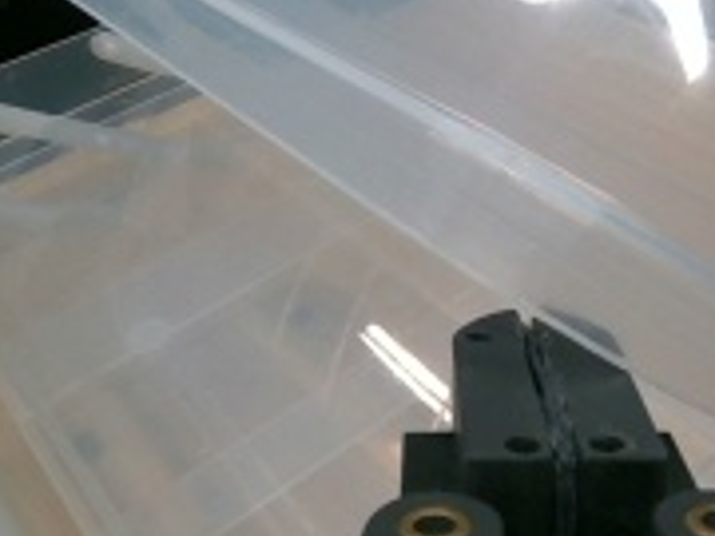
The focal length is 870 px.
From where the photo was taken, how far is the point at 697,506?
0.220ft

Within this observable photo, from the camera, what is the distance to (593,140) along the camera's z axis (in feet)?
0.305

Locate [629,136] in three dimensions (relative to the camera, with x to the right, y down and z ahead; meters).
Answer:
(0.029, -0.014, 0.091)

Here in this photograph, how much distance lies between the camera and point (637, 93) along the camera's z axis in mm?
92

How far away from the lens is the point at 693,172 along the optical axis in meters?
0.087

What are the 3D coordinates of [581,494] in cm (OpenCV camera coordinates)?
(2.0, 2.0, 7.4)

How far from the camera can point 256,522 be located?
12.18 inches

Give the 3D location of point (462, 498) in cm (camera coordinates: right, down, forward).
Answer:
(0.9, 1.9, 7.1)

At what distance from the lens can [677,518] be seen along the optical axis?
0.216 ft

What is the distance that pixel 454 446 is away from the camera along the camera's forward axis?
0.087 meters

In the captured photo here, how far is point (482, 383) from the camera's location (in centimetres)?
9.0

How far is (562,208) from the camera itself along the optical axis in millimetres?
93

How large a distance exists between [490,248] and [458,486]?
2.9 cm
